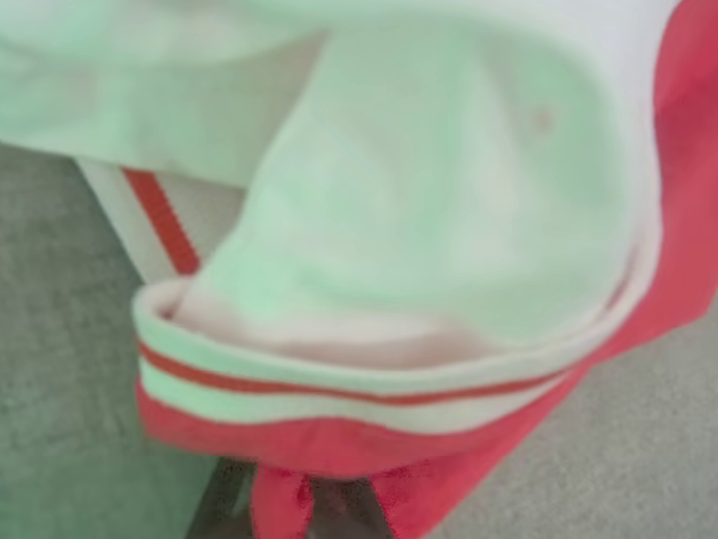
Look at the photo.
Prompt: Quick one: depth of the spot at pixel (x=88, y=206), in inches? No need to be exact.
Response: 4 inches.

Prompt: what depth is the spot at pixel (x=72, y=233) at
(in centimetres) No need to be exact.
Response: 9 centimetres.

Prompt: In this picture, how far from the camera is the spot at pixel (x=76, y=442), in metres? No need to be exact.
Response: 0.09 metres.

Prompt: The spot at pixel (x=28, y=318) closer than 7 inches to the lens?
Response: Yes.

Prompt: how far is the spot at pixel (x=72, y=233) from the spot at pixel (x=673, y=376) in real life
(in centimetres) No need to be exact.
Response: 15 centimetres.

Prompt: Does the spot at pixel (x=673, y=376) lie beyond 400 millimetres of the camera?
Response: No.

